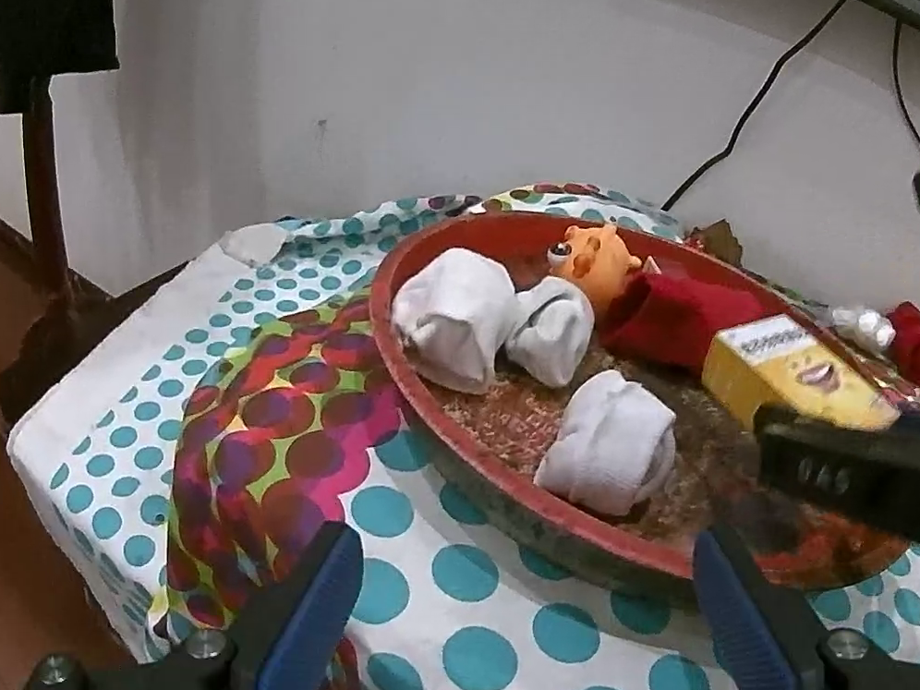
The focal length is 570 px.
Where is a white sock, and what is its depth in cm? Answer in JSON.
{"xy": [609, 459], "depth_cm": 21.2}
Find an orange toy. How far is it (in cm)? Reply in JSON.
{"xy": [593, 259], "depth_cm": 34.4}
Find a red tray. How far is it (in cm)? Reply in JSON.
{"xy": [599, 550], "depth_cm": 19.1}
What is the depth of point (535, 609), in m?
0.195
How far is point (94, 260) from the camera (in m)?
1.044
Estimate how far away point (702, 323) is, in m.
0.323
